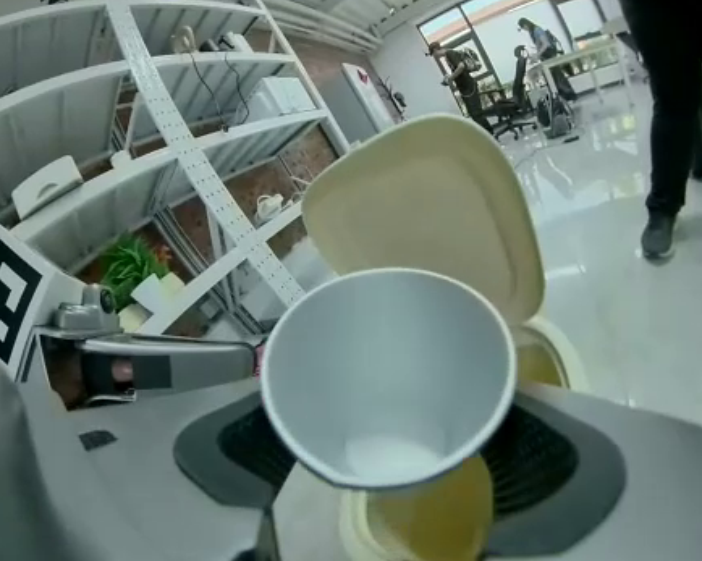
Question: Give me the depth of the surface at column 511, row 59.
Answer: approximately 2691 millimetres

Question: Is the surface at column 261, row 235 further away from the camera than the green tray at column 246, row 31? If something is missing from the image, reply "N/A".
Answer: N/A

Question: Check whether the surface at column 384, row 225 lies at a greater depth than the surface at column 435, row 134.
Answer: yes

